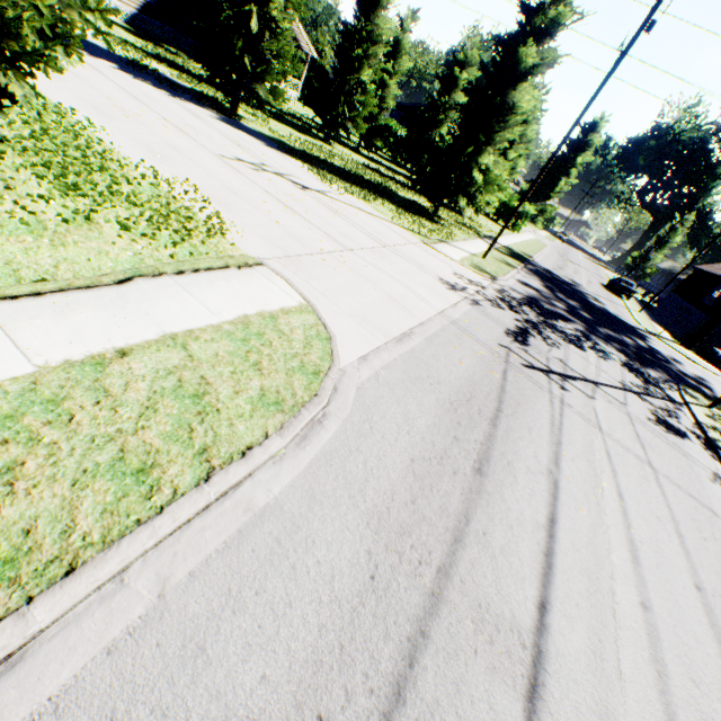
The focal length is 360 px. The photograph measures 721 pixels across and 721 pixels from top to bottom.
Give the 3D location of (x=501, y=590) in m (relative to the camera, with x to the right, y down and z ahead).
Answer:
(1.60, 2.60, 4.07)

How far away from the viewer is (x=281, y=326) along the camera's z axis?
19.4 ft

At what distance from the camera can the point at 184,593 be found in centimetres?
280

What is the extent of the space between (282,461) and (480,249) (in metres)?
19.5

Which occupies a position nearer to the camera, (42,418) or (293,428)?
(42,418)

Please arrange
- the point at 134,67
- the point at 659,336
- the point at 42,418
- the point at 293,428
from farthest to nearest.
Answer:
the point at 659,336 > the point at 134,67 > the point at 293,428 > the point at 42,418

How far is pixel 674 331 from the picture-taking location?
122 ft

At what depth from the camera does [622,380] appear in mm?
13109

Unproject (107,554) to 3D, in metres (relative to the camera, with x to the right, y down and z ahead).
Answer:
(-1.88, 1.44, 2.68)

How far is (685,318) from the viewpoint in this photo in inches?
1452

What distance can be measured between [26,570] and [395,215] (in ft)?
57.3

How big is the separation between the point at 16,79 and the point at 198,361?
5585mm

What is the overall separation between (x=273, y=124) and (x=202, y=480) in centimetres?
2453

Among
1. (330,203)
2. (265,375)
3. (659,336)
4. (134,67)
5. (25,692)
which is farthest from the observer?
(659,336)

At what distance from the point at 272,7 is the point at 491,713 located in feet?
75.0

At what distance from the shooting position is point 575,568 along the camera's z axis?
483cm

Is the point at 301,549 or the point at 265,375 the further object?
the point at 265,375

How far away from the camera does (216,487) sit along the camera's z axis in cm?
342

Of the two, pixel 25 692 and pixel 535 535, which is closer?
pixel 25 692

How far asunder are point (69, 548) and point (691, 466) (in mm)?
13077

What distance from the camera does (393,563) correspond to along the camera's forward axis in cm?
376

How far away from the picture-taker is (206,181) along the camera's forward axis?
9680mm

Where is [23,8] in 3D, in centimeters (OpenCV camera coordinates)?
(-523, -546, 559)
